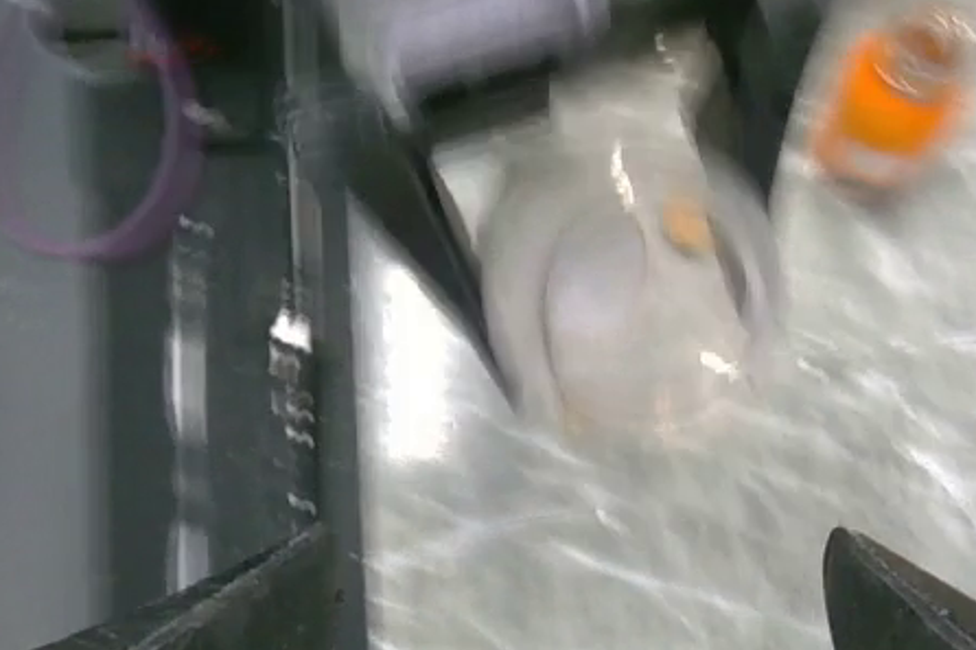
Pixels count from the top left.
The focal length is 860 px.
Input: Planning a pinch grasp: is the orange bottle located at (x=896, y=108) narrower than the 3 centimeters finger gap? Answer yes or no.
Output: No.
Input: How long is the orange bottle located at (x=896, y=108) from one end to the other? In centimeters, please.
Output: My estimate is 9.8 centimeters.
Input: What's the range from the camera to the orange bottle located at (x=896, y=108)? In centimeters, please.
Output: Close to 41.5 centimeters.
